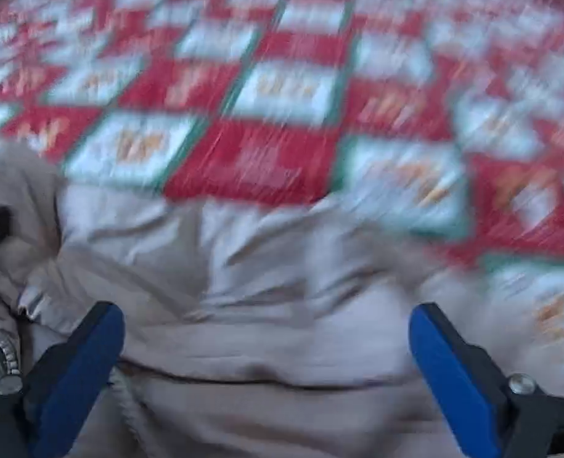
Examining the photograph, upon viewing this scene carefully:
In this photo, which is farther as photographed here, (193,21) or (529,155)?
(193,21)

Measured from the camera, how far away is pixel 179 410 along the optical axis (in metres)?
0.12

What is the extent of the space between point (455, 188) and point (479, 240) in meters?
0.04

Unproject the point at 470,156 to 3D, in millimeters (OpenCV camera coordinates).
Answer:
(135, -49, 244)

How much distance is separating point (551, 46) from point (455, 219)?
49.5 centimetres

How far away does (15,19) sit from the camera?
482 millimetres

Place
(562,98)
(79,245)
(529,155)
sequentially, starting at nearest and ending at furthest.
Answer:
(79,245)
(529,155)
(562,98)

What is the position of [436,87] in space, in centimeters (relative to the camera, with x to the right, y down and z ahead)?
(14.1, -12.5, 30.4)

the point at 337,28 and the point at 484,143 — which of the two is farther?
the point at 337,28

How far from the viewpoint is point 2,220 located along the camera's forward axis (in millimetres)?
148

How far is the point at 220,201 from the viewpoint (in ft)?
0.69

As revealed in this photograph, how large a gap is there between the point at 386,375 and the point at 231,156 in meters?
0.16

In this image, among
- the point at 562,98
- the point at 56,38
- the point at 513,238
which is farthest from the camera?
the point at 56,38

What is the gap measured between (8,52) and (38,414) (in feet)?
1.73

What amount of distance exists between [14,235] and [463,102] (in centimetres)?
34.6

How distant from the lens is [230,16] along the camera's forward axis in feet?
1.31

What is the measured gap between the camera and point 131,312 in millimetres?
145

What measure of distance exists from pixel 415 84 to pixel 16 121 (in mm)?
355

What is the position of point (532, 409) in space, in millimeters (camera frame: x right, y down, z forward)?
(53, 39, 60)

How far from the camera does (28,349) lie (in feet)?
0.44

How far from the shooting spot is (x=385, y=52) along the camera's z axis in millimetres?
343

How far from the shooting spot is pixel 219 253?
0.16 m
